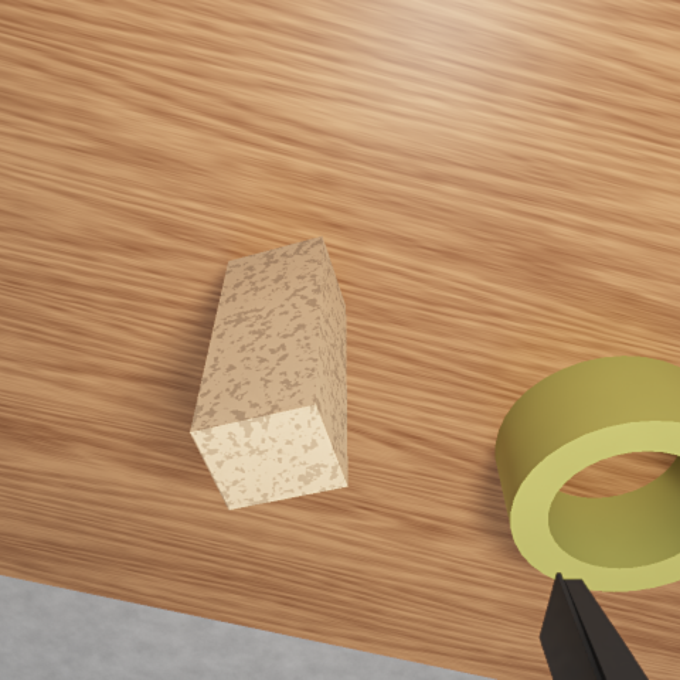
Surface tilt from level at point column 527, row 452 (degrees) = 90
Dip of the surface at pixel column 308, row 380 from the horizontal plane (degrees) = 90
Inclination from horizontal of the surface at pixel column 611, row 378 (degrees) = 90
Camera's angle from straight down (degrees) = 34
